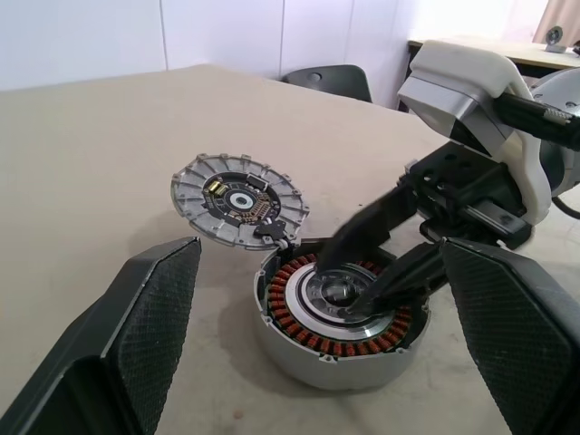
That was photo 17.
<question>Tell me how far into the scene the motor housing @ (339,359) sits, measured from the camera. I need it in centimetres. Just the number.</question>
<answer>15.5</answer>
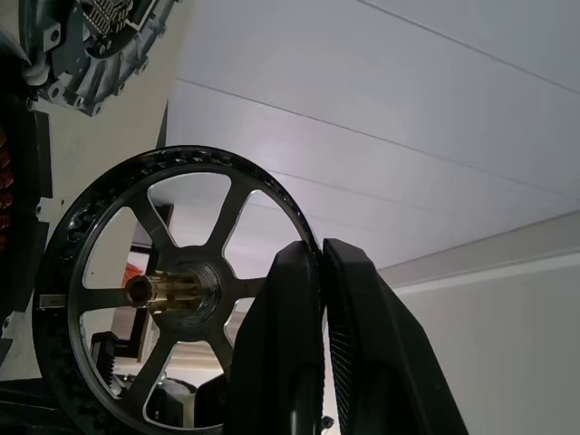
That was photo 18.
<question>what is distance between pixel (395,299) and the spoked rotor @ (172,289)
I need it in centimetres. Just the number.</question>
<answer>5.6</answer>
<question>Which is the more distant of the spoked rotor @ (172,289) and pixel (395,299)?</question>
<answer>spoked rotor @ (172,289)</answer>
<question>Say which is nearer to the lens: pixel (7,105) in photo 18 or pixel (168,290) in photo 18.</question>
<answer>pixel (168,290) in photo 18</answer>
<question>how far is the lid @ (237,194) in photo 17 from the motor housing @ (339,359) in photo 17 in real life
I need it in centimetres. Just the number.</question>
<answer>12.5</answer>
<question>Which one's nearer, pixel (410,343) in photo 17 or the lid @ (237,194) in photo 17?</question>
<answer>pixel (410,343) in photo 17</answer>
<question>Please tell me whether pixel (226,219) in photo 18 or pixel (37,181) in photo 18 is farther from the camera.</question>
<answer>pixel (37,181) in photo 18</answer>
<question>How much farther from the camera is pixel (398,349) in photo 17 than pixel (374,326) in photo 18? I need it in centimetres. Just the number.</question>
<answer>9.9</answer>
